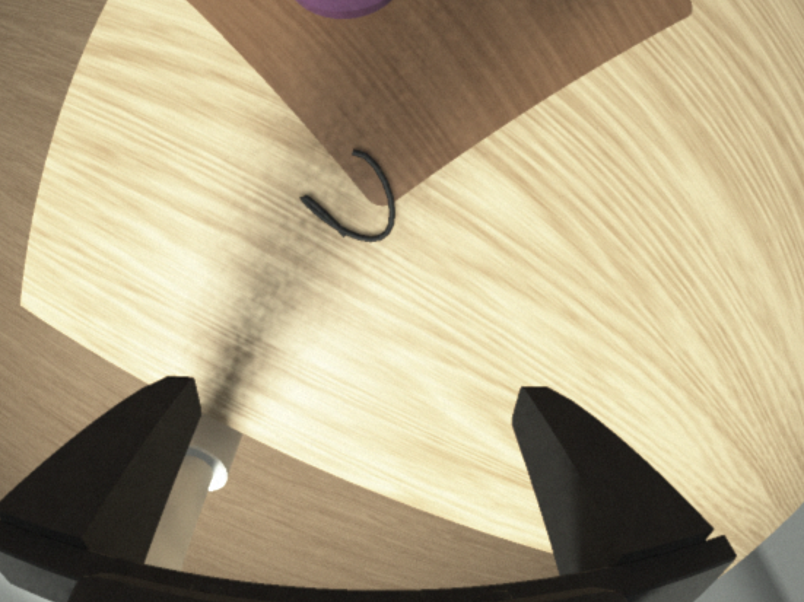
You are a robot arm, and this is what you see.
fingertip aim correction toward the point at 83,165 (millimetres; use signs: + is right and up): (-283, 63)
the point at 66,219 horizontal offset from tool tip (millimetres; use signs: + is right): -320
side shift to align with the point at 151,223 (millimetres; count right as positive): -209
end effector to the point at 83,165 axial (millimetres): 291
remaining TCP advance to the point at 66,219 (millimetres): 293
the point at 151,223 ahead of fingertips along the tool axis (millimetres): 292
